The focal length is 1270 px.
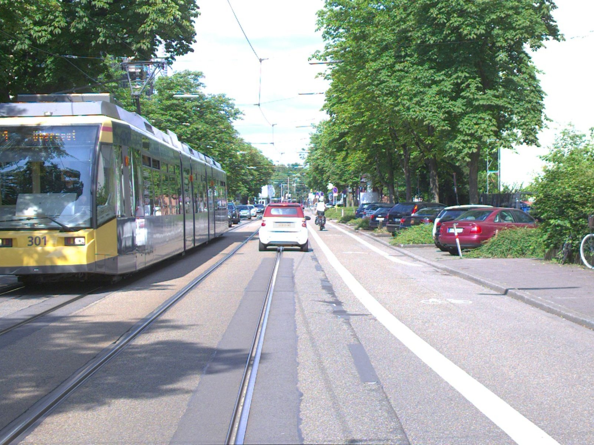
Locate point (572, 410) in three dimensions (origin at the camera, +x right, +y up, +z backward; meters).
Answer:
(2.02, -1.37, -9.35)

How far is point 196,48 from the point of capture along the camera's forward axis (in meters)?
51.9

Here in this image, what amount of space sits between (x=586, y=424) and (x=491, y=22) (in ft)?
118

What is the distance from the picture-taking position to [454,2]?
4404cm

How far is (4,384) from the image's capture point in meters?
10.7

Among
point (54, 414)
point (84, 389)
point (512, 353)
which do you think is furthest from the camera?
point (512, 353)

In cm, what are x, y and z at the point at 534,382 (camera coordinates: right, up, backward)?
(202, -135, -1086)

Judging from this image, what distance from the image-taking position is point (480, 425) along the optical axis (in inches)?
342

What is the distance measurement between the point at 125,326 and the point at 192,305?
346cm

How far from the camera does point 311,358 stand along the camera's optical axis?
12455mm

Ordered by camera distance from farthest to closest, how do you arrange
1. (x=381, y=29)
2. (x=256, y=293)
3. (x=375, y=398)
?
(x=381, y=29), (x=256, y=293), (x=375, y=398)

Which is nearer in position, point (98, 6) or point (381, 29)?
point (98, 6)

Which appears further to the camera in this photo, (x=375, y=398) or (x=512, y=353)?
(x=512, y=353)

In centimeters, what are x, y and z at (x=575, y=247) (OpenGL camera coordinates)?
(620, -56, -2830)

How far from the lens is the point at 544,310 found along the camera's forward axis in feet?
61.7

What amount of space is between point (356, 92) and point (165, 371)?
63.5 m

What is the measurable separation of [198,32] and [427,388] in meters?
36.2

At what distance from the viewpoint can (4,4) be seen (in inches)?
1368

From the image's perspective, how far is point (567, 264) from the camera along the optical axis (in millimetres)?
28915

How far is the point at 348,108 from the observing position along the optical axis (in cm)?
7448

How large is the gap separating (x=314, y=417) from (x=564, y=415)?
181 cm

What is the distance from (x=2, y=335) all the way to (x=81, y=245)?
6085 millimetres
